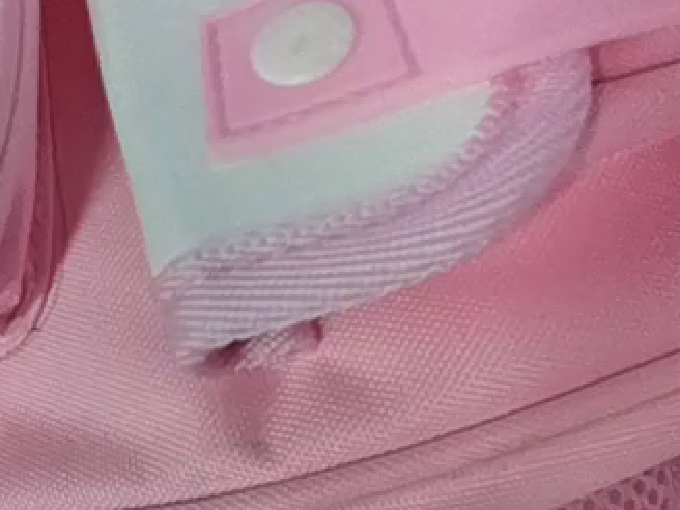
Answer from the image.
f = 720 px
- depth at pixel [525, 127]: 7.7 centimeters
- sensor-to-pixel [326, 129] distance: 8.3 centimeters
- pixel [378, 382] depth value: 8.2 centimeters
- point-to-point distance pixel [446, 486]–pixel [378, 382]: 1.5 centimeters
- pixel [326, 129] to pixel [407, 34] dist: 1.5 centimeters
